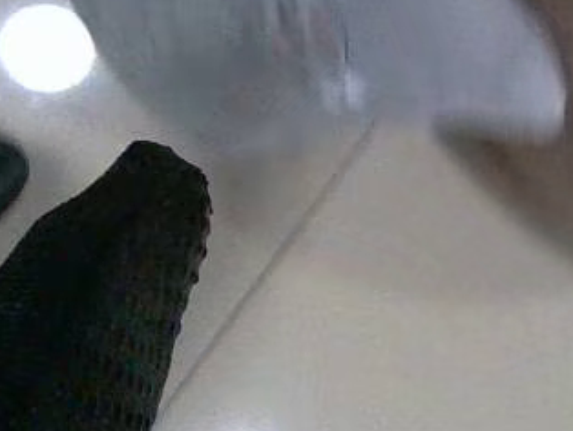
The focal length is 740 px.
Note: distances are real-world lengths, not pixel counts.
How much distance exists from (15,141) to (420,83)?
0.424 metres

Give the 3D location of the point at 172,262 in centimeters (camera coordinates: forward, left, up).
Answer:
(9.3, 1.3, -0.5)

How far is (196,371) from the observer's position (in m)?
0.707

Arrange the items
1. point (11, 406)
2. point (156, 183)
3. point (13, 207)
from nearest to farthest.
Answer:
1. point (11, 406)
2. point (156, 183)
3. point (13, 207)

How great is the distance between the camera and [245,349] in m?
0.709

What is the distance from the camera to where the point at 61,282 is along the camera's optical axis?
7.5 centimetres

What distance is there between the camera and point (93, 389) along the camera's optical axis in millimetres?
72

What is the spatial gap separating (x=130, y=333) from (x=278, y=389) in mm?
654

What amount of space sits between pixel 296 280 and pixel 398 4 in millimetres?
417

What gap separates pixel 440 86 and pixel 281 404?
1.512 ft

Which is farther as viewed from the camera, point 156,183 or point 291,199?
point 291,199

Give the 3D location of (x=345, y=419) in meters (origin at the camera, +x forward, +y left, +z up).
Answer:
(0.733, -0.059, -0.193)

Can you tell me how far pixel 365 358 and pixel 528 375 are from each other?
0.580ft

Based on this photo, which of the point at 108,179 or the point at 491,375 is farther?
the point at 491,375

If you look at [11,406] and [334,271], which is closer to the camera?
[11,406]

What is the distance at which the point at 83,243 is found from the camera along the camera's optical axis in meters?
0.080

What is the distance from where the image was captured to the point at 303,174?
0.681 m

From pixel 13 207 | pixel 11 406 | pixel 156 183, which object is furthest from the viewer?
pixel 13 207

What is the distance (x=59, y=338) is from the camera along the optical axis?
0.070 meters

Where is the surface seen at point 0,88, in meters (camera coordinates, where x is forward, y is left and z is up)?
(0.643, 0.234, 0.107)

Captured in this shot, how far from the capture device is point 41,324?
0.071 meters

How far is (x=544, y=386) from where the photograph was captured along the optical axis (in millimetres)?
765

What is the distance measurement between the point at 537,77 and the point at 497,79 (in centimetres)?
1.8
